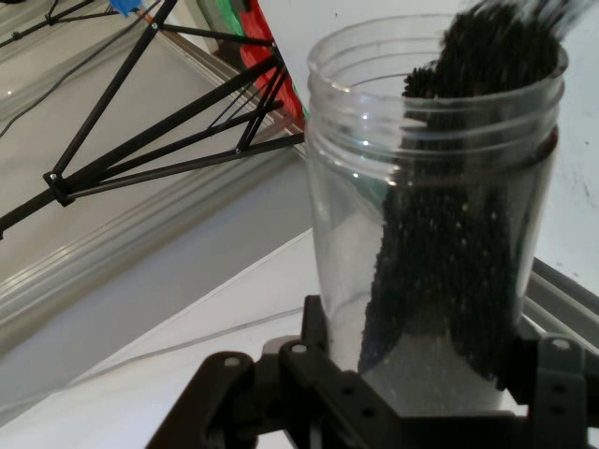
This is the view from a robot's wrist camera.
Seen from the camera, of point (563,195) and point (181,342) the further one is point (181,342).
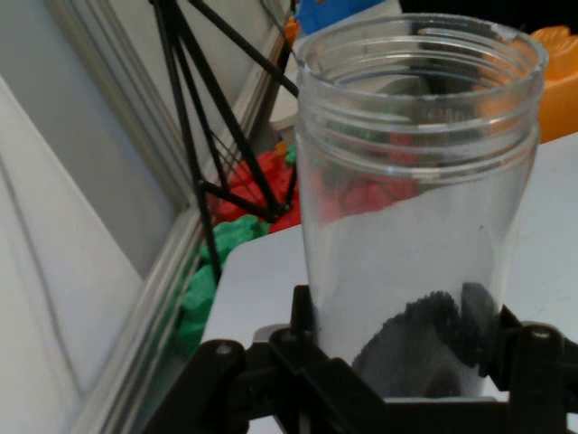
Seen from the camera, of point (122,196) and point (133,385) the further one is point (122,196).
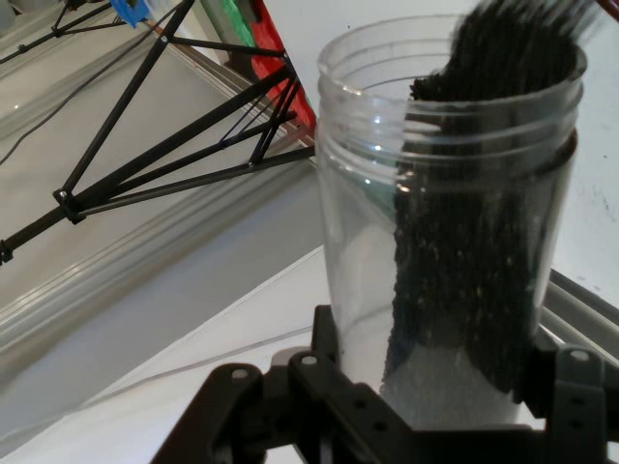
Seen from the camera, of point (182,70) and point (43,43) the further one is point (43,43).
